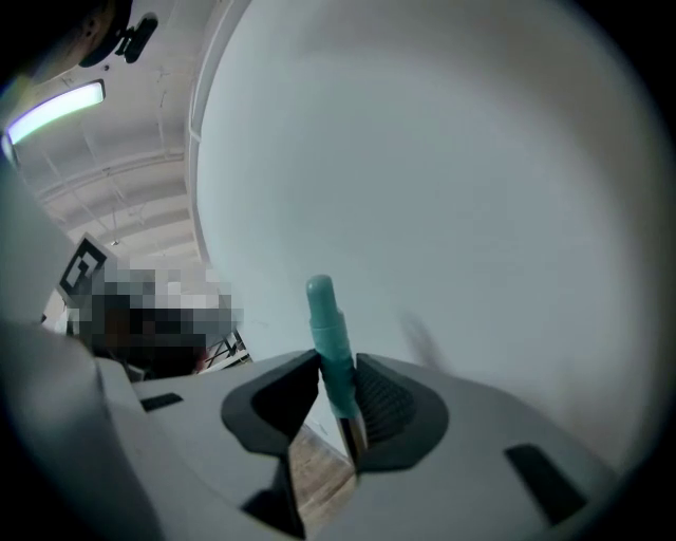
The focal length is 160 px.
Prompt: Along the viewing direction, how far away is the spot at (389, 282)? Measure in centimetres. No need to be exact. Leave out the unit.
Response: 13

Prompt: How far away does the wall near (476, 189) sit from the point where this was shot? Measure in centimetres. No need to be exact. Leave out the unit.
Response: 7

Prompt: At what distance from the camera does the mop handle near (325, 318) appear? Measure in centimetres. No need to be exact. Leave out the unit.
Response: 9

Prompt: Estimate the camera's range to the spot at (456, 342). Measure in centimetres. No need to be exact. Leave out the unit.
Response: 10

